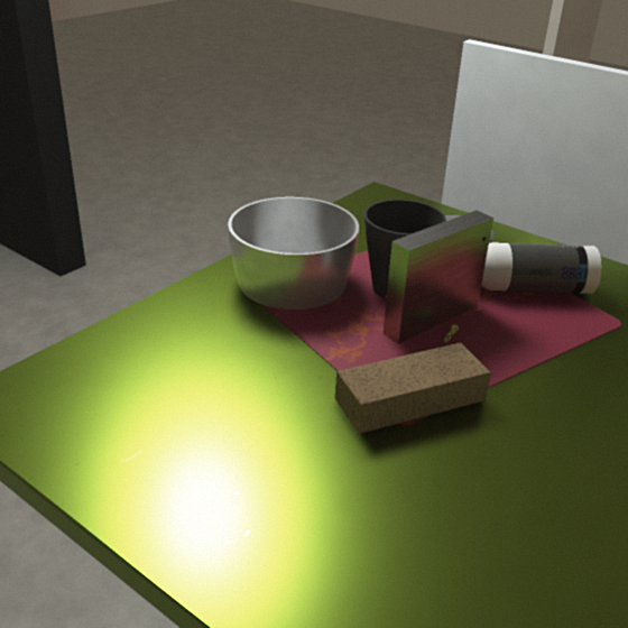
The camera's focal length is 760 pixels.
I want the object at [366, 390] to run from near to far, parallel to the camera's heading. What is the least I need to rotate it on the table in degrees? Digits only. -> 66
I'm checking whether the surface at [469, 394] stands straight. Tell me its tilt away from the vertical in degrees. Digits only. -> 0
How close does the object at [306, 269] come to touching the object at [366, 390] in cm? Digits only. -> 14.8
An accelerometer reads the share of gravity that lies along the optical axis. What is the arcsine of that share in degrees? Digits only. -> 33
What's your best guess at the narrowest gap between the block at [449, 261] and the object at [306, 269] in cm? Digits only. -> 7.2
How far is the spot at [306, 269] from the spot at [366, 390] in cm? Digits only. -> 18.7
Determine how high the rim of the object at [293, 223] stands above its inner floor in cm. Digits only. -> 7.2
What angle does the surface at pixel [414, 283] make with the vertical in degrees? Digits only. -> 0
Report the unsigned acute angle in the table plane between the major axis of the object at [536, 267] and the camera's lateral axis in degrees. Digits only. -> 0
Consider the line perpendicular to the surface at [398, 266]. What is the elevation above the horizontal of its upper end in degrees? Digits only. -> 0
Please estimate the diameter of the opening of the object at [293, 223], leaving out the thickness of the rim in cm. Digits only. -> 14.1
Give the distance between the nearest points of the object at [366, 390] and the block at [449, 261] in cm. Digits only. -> 6.0
